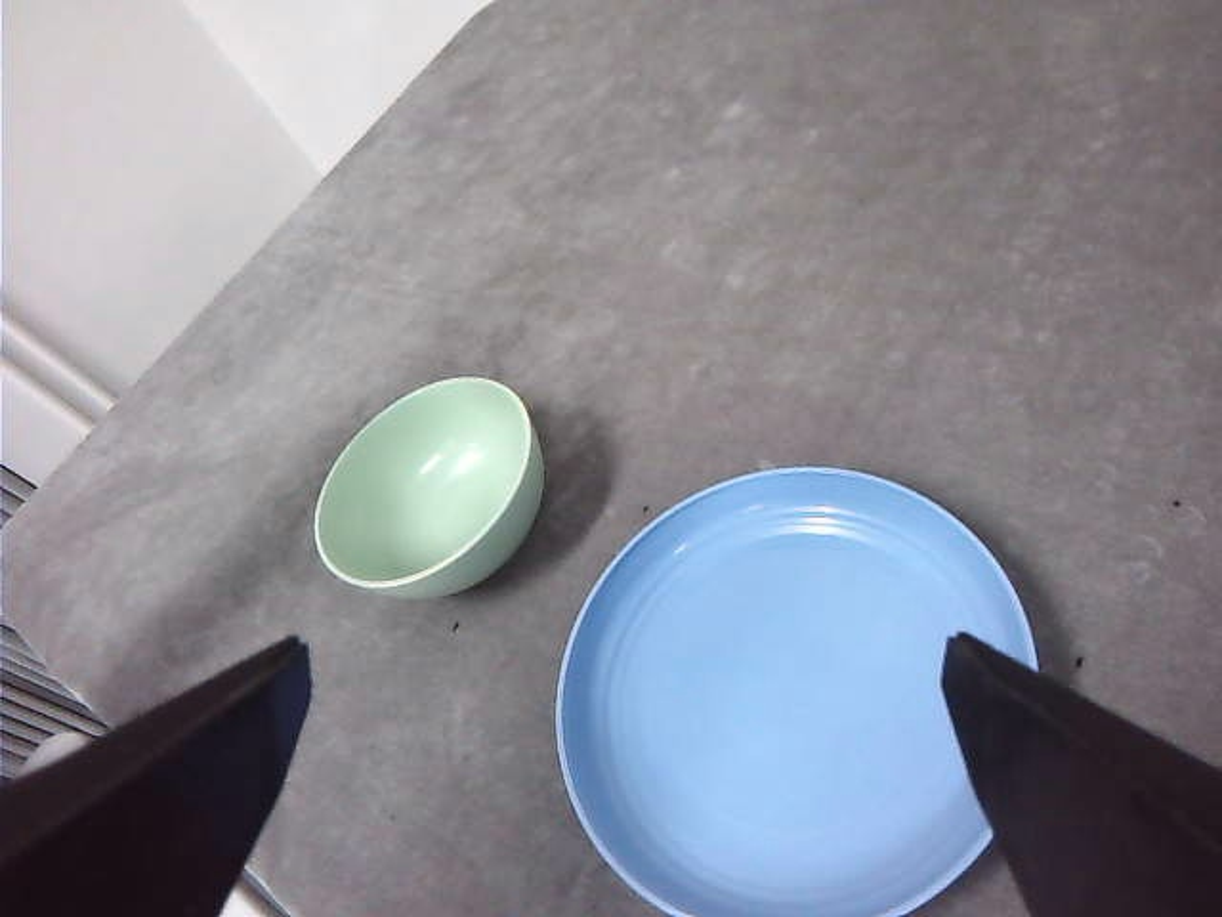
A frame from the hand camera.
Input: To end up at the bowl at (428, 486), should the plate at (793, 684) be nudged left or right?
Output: left
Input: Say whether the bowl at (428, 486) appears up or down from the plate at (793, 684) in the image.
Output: up
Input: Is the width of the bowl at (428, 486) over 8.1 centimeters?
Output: Yep
